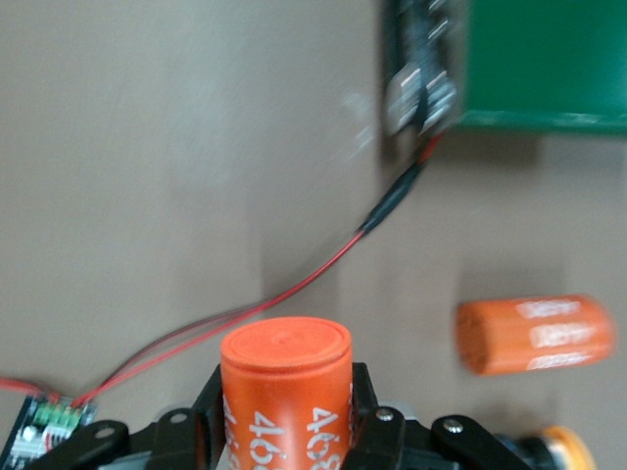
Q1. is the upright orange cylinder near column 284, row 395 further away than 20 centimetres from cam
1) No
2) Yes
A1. 1) No

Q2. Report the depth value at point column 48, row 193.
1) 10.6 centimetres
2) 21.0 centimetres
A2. 2) 21.0 centimetres

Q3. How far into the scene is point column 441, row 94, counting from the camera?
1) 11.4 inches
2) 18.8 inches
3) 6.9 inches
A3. 3) 6.9 inches

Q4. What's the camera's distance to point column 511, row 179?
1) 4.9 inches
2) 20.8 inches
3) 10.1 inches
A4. 3) 10.1 inches

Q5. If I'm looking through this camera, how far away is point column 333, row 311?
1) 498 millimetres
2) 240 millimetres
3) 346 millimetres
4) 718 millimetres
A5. 2) 240 millimetres

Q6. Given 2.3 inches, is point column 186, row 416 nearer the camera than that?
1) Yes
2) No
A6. 2) No

